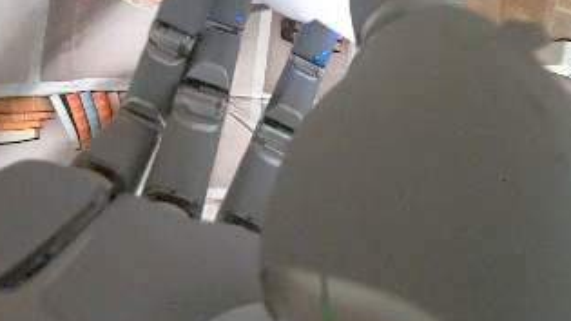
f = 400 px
If you stretched a string from the spot at x=49, y=53 straight to the spot at x=38, y=78, how long would it be? Roughly is fine. Tell me briefly.
Answer:
roughly 4 cm
Estimate the distance from the camera to the spot at x=38, y=78. Roughly is fine. Tell me briefly.
Answer:
Depth: 57 cm.
distance the spot at x=109, y=87 and the spot at x=124, y=4
Roughly is fine. Tell me briefly.
Answer:
~12 cm
what is distance of the spot at x=109, y=87 to the camera
Roughly is fine. Answer in a sentence.
Answer:
Its depth is about 61 cm.
the spot at x=44, y=118 further than 30 cm from cam
Reply YES or NO.
Answer:
YES
Report the point-to-point distance between the spot at x=24, y=37 and the spot at x=44, y=118. Roughly is fine. Answer in a sentence.
Answer:
It's about 11 cm.
